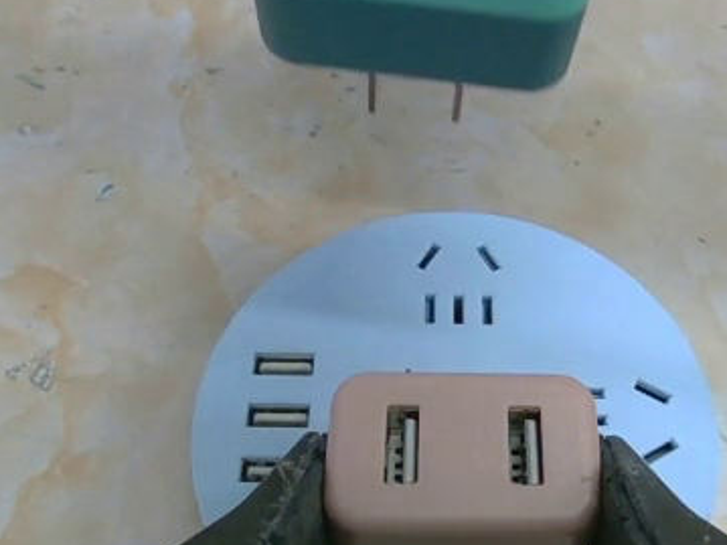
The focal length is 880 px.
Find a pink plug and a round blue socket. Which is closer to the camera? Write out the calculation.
Pink plug: pixel (464, 477), depth ≈ 12.4 cm
Round blue socket: pixel (464, 292), depth ≈ 19.4 cm
Depths: 12.4 < 19.4
Closer to the camera: pink plug
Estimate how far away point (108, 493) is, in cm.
19.8
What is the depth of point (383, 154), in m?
0.255
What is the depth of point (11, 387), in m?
0.210
